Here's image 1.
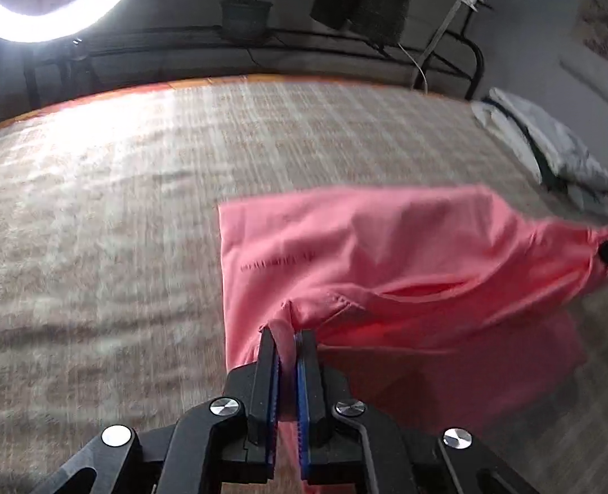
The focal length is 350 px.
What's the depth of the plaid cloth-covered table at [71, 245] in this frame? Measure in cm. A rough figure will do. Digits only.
21

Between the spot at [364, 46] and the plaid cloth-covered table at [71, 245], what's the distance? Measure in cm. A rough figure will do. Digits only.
117

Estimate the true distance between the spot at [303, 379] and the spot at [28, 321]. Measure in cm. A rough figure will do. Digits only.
18

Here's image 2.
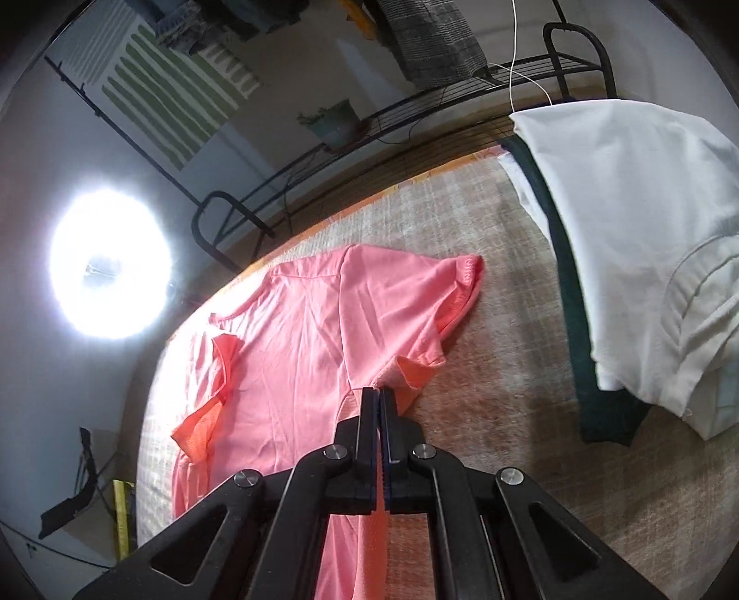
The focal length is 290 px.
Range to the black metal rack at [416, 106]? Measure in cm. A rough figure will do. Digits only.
66

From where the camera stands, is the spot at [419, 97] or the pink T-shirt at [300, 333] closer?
pink T-shirt at [300, 333]

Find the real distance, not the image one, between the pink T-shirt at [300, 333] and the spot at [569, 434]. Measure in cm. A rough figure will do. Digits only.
20

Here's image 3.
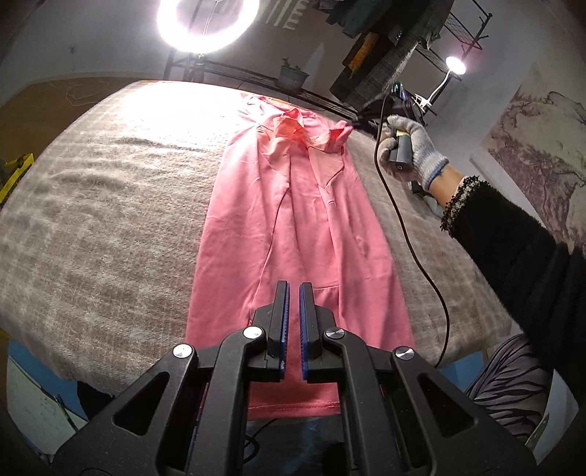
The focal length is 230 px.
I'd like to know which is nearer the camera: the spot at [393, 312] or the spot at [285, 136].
spot at [393, 312]

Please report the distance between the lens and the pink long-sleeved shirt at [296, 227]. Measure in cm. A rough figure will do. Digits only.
26

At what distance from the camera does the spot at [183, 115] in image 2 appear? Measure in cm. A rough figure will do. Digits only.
55

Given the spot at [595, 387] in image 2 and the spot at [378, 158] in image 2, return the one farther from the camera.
spot at [378, 158] in image 2

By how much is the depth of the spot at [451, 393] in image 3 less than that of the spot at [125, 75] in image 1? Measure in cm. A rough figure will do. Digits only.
101

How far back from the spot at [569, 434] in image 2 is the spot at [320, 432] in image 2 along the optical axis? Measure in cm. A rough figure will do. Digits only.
8

